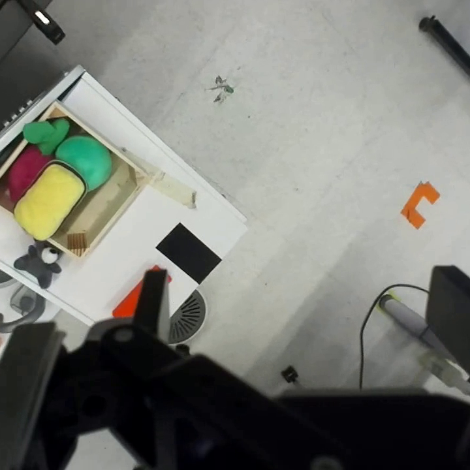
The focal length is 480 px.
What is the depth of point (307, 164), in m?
1.53
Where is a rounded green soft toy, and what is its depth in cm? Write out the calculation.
Position in the image: (80, 151)
Endpoints: (67, 138), (107, 179)
Size in the image = √((107 - 67)² + (179 - 138)²) = 57 px
True size ≈ 6.1 cm
Depth = focal length × true size / size in the image = 480 × 6.1 / 57 = 51.4 cm
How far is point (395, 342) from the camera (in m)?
1.83
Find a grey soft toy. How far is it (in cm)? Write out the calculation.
Position in the image: (36, 262)
Endpoints: (27, 251), (57, 273)
Size in the image = √((57 - 27)² + (273 - 251)²) = 37 px
True size ≈ 4.4 cm
Depth = focal length × true size / size in the image = 480 × 4.4 / 37 = 57.1 cm
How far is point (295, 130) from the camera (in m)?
1.50
